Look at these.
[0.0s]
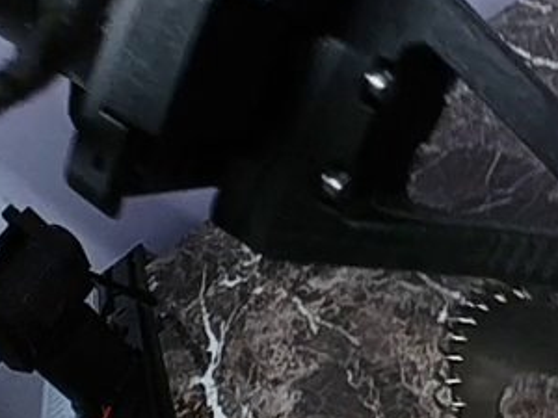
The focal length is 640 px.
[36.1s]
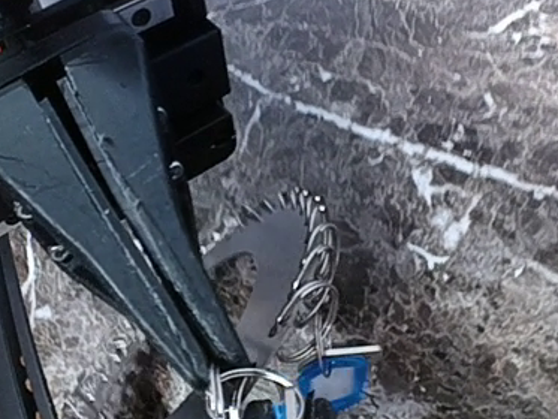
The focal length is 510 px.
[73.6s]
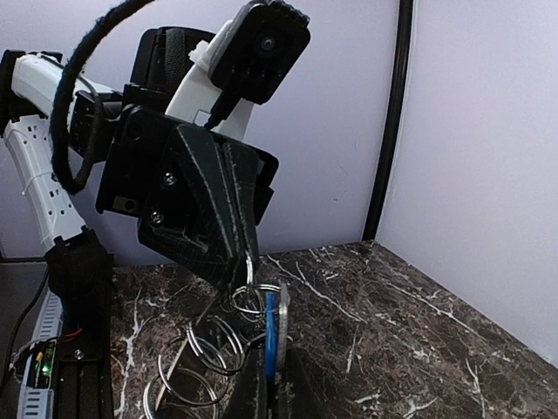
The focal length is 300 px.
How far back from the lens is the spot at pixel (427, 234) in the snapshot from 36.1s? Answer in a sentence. The camera sees the spot at pixel (427, 234) in the snapshot from 36.1s at a depth of 204 millimeters.
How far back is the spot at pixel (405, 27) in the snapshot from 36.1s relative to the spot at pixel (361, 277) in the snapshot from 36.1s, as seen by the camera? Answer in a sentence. Seen from the camera, the spot at pixel (405, 27) in the snapshot from 36.1s lies further off than the spot at pixel (361, 277) in the snapshot from 36.1s by about 72 millimeters.
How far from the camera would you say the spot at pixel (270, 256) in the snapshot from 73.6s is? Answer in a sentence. From the look of it, the spot at pixel (270, 256) in the snapshot from 73.6s is 695 millimeters from the camera.
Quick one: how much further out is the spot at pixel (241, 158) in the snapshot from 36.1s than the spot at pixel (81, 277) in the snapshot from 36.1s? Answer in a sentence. Relative to the camera, the spot at pixel (241, 158) in the snapshot from 36.1s is deeper than the spot at pixel (81, 277) in the snapshot from 36.1s by 135 millimeters.
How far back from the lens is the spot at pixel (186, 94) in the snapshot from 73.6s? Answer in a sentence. The camera sees the spot at pixel (186, 94) in the snapshot from 73.6s at a depth of 157 millimeters.
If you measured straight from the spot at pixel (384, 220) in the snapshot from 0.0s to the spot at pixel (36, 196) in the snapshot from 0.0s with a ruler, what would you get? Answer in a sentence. The spot at pixel (36, 196) in the snapshot from 0.0s lies at a distance from the spot at pixel (384, 220) in the snapshot from 0.0s of about 545 millimeters.
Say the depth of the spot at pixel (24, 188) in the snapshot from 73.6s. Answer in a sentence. The camera sees the spot at pixel (24, 188) in the snapshot from 73.6s at a depth of 321 millimeters.
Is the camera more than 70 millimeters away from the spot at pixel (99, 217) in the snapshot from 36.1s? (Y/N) Y
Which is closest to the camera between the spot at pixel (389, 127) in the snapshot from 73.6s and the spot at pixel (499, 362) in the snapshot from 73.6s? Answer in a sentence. Weighing the spot at pixel (389, 127) in the snapshot from 73.6s against the spot at pixel (499, 362) in the snapshot from 73.6s for camera distance, the nearer is the spot at pixel (499, 362) in the snapshot from 73.6s.
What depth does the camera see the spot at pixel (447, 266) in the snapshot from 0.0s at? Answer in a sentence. From the lens, the spot at pixel (447, 266) in the snapshot from 0.0s is about 118 millimeters away.
